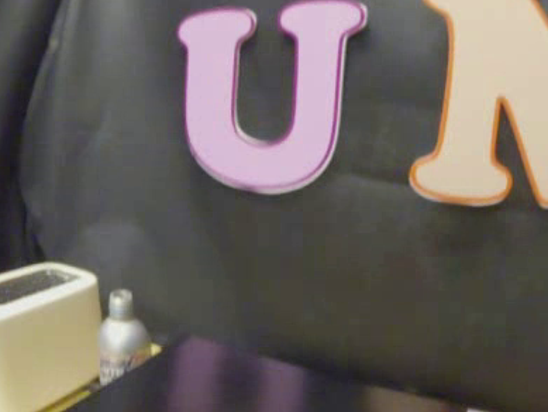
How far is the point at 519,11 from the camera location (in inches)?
16.63

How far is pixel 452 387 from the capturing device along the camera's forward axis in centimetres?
51.9

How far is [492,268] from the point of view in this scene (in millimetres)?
489

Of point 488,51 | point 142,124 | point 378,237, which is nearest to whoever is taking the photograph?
point 488,51

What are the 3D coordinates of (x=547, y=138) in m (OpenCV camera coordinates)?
(0.290, -0.093, 0.433)

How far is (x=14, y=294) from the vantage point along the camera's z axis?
50.5 centimetres

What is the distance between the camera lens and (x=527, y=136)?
1.454ft

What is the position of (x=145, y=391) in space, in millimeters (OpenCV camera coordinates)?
(-84, 131, 263)

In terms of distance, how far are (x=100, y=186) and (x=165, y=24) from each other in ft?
1.091

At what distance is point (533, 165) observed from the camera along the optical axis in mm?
446

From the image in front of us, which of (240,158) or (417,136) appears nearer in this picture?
(417,136)

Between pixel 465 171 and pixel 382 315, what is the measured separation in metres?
0.234

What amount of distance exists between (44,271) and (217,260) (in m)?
0.258

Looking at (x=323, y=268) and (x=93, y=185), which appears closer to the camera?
(x=323, y=268)

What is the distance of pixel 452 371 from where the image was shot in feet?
1.702

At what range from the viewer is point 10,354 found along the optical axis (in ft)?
1.386

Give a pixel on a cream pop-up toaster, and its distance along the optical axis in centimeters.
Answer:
(20, 337), 43.5 centimeters

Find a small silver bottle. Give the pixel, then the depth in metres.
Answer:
(124, 336), 0.432 metres

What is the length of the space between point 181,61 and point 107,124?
0.594 feet
